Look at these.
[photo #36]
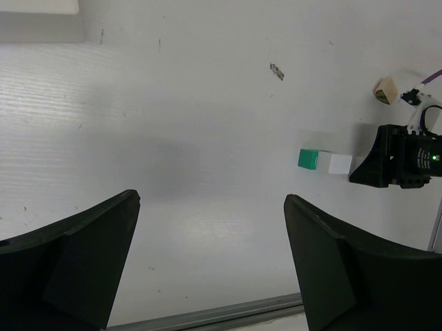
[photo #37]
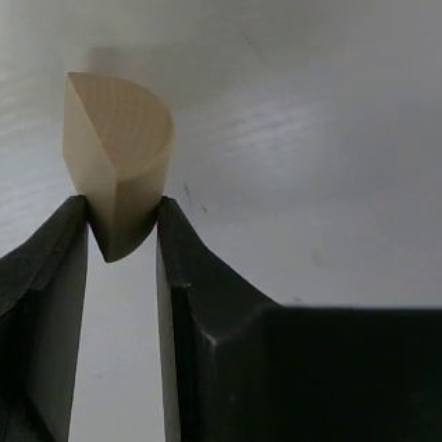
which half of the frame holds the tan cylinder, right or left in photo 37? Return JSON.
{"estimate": "left"}
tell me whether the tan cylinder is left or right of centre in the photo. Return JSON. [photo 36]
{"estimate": "right"}
